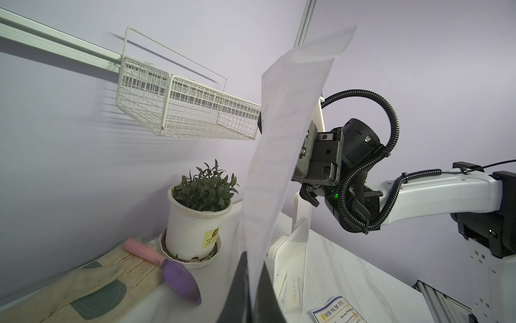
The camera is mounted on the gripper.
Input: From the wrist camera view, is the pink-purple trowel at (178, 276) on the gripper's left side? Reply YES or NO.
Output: YES.
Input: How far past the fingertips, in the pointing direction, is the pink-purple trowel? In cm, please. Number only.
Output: 17.0
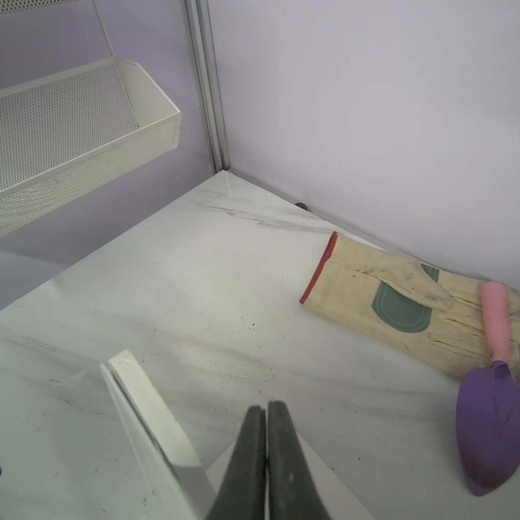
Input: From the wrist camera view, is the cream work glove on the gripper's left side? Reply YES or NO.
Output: NO.
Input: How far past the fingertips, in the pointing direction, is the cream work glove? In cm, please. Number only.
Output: 24.4
